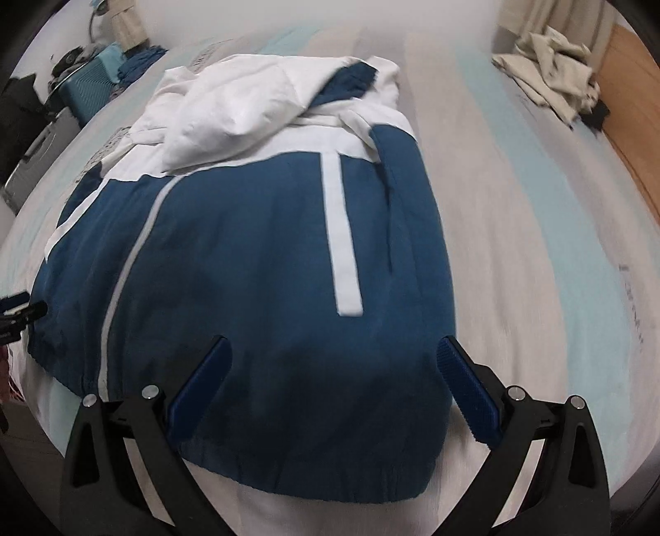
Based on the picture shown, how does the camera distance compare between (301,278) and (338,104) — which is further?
(338,104)

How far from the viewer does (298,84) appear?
27.4cm

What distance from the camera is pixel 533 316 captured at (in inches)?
7.10

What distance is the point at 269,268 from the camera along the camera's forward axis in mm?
178

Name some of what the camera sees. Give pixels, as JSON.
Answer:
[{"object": "wooden headboard", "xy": [635, 124]}, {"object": "crumpled beige cloth", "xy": [553, 70]}]

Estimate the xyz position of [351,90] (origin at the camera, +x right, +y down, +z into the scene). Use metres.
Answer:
(0.018, -0.246, 0.289)

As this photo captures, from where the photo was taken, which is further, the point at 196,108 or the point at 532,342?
the point at 196,108

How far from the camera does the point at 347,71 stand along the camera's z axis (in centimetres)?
29.1

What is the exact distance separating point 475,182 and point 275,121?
0.801 feet

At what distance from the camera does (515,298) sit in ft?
0.621

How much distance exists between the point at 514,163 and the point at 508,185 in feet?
0.243

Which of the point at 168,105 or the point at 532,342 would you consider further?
the point at 168,105

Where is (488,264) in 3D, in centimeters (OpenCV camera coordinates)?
(13.8, -0.4, 20.5)

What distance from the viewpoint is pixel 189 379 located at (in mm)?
70

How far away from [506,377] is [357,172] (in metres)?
0.224

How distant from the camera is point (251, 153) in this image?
10.10 inches

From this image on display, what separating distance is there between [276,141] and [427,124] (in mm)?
210

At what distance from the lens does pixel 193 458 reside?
11.2 centimetres
